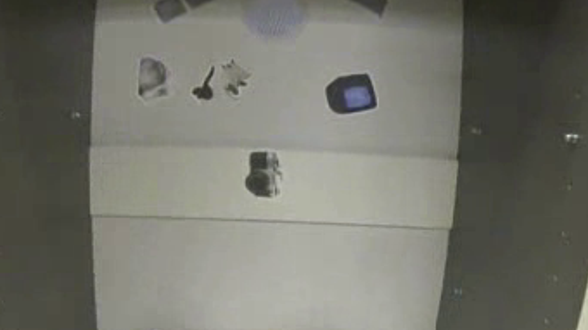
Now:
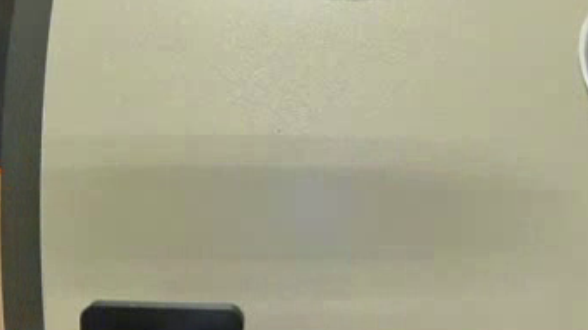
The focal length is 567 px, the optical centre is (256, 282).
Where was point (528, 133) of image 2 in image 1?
moved
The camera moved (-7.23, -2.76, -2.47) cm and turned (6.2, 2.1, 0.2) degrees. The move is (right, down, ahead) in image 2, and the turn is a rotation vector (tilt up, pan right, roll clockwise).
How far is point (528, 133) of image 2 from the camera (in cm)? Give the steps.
Match in image 1: it moved, so can't triangulate
Depth by eye ≈ 13.2 cm
